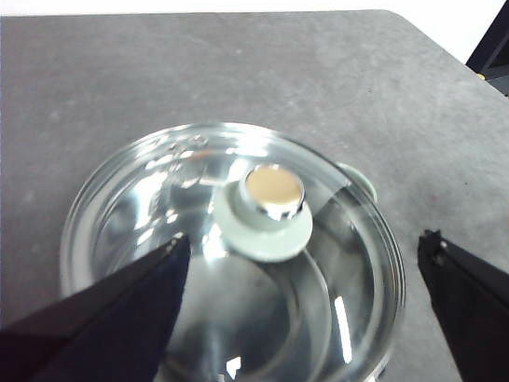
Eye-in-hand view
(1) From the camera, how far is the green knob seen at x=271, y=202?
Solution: I'd say 26.3 centimetres.
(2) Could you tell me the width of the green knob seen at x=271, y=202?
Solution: roughly 5.7 centimetres
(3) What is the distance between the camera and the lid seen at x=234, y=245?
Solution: 26.7 centimetres, roughly.
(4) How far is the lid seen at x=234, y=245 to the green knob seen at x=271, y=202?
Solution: My estimate is 3.7 centimetres.
